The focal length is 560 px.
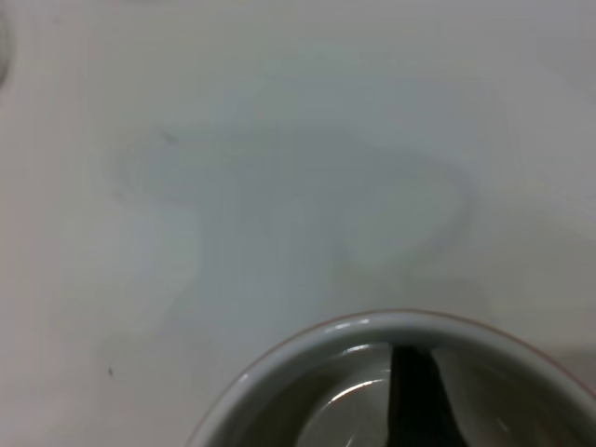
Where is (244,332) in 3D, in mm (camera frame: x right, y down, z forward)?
(-14, 31, 167)

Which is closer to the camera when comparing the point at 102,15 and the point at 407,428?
the point at 407,428

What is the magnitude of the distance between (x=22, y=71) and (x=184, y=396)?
142mm

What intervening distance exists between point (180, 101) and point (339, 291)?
0.088 metres

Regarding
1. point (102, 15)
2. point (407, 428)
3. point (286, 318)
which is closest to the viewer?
point (407, 428)

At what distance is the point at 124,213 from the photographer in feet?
0.613

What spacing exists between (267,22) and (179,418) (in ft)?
0.446

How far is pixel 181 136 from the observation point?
0.631ft

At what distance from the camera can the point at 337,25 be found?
0.197m

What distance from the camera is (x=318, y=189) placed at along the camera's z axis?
0.178m

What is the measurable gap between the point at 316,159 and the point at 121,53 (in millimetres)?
88

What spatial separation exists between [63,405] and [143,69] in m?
0.117

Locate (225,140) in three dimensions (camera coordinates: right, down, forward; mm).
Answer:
(-22, -29, 189)

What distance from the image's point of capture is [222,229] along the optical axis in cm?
17.8

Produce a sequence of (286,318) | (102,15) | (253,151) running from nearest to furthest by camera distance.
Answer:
(286,318) < (253,151) < (102,15)

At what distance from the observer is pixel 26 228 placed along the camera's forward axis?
0.196 meters

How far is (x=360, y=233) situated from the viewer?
6.74 inches

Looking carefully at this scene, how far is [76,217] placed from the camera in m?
0.192

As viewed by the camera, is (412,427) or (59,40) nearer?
(412,427)

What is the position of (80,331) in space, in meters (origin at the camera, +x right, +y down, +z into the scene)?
(-0.067, 0.032, 0.179)

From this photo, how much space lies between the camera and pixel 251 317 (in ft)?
0.548

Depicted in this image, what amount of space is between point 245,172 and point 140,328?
59 millimetres
